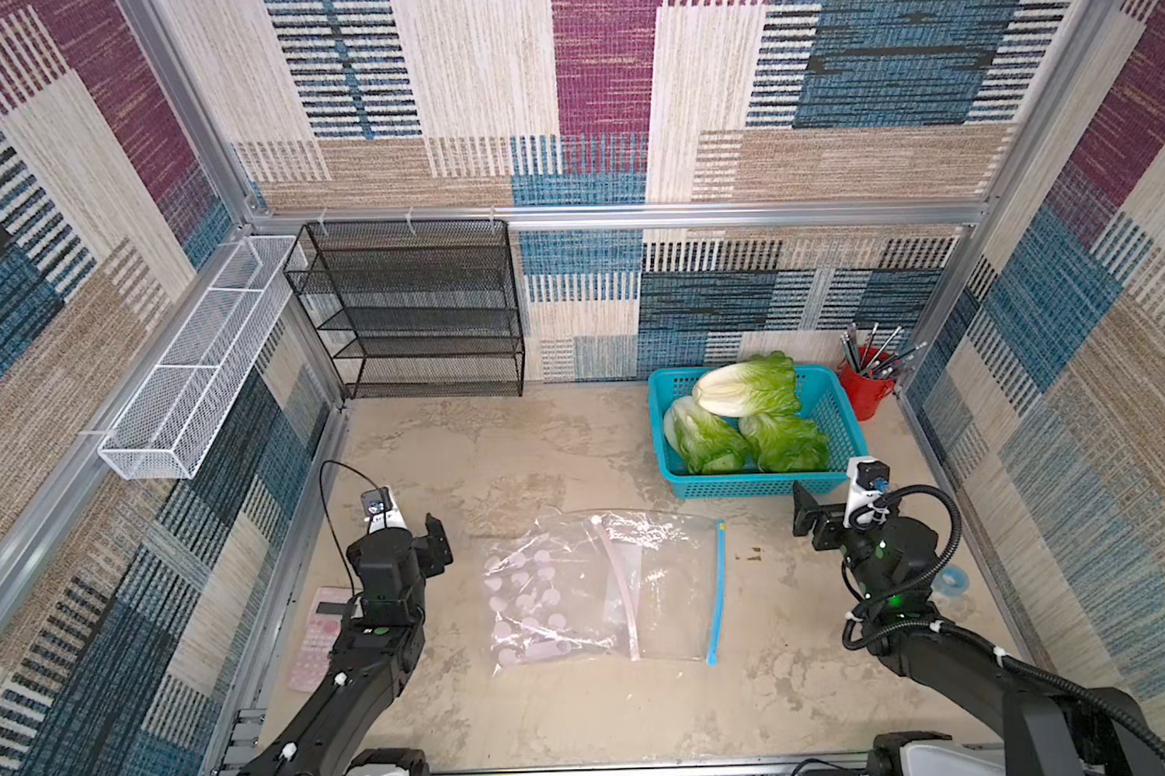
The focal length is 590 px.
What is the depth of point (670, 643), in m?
0.880
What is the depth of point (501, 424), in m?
1.169
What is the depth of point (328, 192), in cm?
92.6
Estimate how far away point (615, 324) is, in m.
1.163
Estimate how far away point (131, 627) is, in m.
0.719
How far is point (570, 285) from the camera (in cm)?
109.0
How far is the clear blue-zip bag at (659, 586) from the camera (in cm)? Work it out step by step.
Edges: (656, 660), (662, 511)
Actual size ≈ 24.5 cm
Apparent size = √((662 − 656)² + (660 − 511)²) = 149 px
Depth = focal length × actual size ÷ apparent size = 590 × 24.5 ÷ 149 = 97.0 cm
